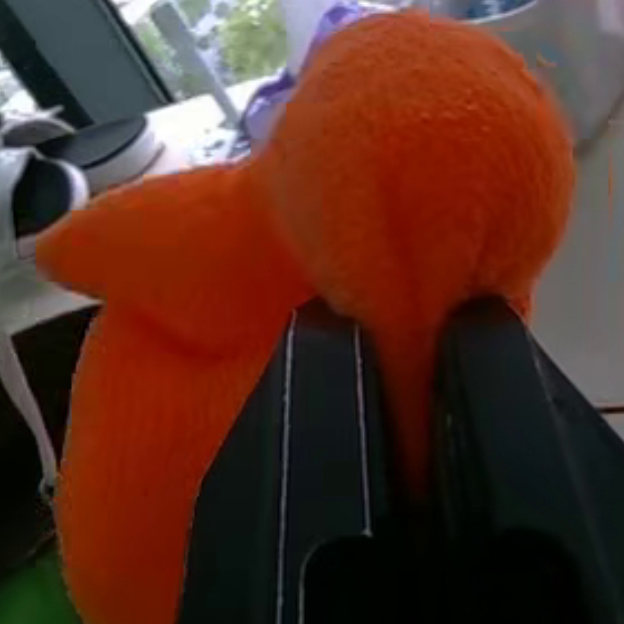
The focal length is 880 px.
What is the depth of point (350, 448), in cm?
6.8
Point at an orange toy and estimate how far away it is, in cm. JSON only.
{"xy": [403, 195], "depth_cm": 8.6}
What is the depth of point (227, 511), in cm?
6.6
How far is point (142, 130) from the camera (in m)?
0.704
